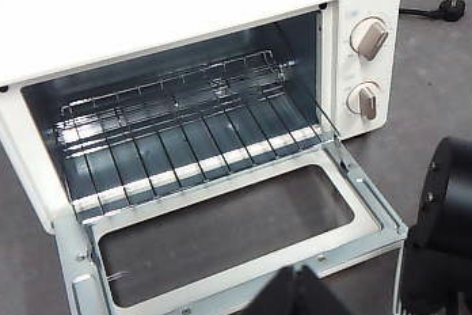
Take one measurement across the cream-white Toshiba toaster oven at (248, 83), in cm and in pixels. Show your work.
True size: about 35.7 cm
Endpoints: (16, 172), (395, 28)
Size in the image = sqrt((395 - 16)^2 + (172 - 28)^2) = 405 px
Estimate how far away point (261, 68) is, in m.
0.715
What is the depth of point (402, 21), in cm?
86.6
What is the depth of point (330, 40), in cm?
55.9
